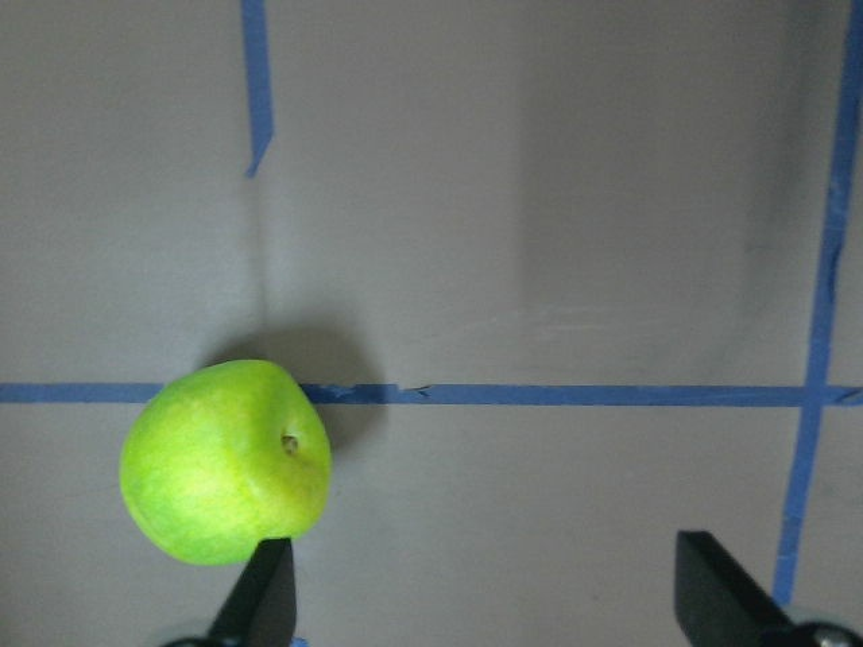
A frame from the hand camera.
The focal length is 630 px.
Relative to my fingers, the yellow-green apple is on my left.
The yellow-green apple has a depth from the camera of 0.238m.
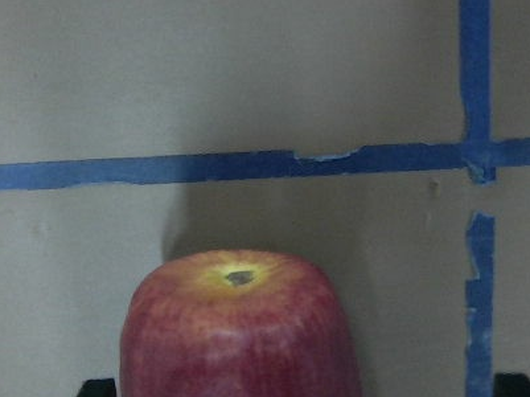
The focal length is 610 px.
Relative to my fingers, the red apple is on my left.
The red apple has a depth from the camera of 0.159m.
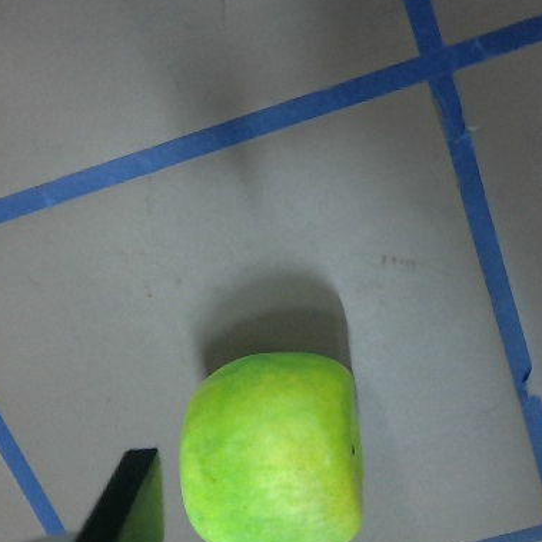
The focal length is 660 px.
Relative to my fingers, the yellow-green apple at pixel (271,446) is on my left.
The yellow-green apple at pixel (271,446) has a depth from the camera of 0.232m.
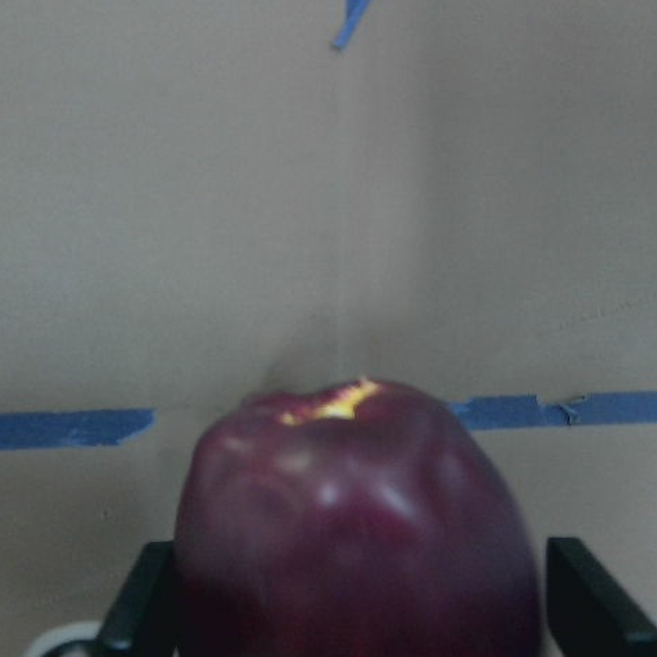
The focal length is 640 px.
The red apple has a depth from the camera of 0.143m.
